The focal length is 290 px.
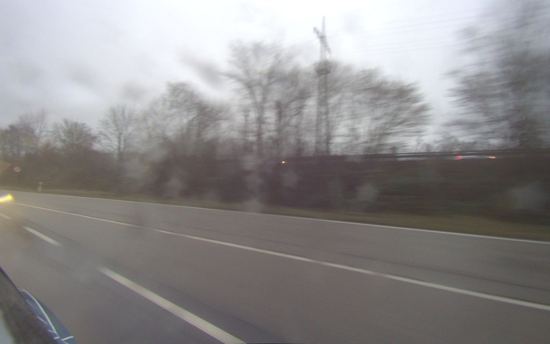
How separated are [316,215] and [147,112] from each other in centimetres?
3633

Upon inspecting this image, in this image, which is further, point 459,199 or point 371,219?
point 459,199

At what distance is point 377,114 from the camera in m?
30.8

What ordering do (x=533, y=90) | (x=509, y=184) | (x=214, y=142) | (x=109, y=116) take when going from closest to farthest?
(x=509, y=184)
(x=533, y=90)
(x=214, y=142)
(x=109, y=116)

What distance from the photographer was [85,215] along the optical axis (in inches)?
416

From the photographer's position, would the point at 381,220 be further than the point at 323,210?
No

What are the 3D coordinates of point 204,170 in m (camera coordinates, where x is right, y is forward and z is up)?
(-5.08, 21.86, 0.05)

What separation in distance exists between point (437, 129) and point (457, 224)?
12184mm

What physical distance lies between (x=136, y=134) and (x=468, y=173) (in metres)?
42.6

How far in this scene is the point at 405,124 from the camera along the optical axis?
26.3m

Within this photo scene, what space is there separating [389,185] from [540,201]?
543 cm

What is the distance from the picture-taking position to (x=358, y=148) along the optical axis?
31.8 metres

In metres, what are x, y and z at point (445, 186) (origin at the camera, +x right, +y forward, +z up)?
(7.58, 12.39, -0.63)

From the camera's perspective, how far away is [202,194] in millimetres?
21752

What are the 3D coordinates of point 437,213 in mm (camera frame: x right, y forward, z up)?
(6682, 11426, -1642)

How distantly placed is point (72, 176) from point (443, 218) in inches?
1477

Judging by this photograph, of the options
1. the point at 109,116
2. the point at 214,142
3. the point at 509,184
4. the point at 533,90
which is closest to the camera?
the point at 509,184

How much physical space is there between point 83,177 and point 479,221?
37.0 m

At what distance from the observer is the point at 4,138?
65.5 metres

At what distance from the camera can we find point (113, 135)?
157 feet

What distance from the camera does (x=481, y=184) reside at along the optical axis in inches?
541

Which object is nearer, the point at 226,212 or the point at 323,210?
the point at 226,212

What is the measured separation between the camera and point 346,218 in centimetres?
940
